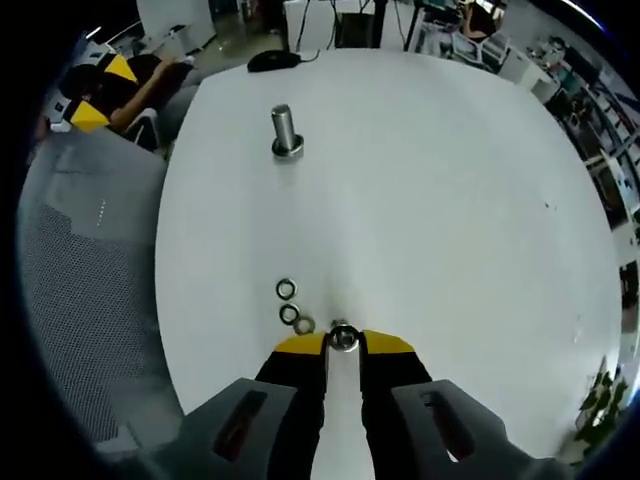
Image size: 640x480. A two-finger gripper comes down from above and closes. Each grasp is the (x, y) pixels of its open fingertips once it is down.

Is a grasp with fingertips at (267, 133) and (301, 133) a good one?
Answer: Yes

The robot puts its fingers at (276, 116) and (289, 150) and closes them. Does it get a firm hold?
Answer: Yes

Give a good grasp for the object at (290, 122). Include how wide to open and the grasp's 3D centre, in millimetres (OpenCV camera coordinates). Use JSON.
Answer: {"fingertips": [[255, 139], [315, 127]], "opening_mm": 65, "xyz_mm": [-53, -110, 193]}

